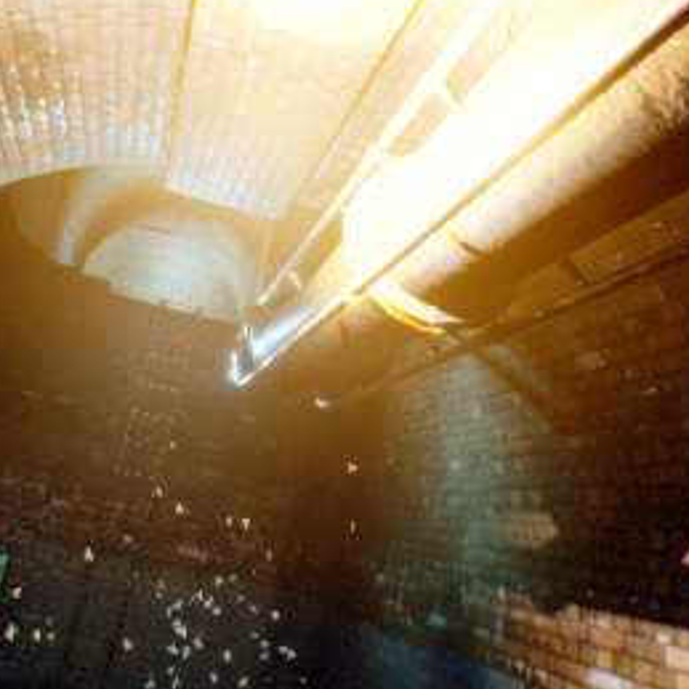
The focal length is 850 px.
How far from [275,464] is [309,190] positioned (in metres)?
5.12

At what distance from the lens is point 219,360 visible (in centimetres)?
980

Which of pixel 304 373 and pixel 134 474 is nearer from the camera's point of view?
pixel 304 373

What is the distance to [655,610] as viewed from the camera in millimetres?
4090

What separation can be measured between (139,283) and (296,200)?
19.7 m

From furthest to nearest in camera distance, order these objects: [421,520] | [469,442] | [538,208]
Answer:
[421,520], [469,442], [538,208]

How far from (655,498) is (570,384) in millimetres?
704

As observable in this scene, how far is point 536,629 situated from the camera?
511cm

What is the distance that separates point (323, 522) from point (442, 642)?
11.0ft

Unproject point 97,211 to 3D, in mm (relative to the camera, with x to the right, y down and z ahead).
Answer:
(-5365, -2900, 17746)

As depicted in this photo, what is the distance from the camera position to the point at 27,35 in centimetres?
352

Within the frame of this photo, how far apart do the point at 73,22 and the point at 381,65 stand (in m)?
1.39

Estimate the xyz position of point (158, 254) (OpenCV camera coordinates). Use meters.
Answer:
(-5.36, -2.64, 23.78)

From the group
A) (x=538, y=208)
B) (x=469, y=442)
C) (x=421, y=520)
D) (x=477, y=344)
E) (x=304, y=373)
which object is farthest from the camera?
(x=421, y=520)

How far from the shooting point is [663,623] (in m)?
4.03

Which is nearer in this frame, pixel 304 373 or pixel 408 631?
pixel 304 373

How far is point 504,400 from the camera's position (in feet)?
17.3

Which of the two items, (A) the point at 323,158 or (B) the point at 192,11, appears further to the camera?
(A) the point at 323,158

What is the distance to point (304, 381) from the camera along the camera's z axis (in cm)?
442

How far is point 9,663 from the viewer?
28.7ft

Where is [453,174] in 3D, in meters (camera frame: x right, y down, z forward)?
(0.26, -0.42, 2.07)

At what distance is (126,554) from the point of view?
9.21 m

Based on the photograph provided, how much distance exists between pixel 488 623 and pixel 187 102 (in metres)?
3.71
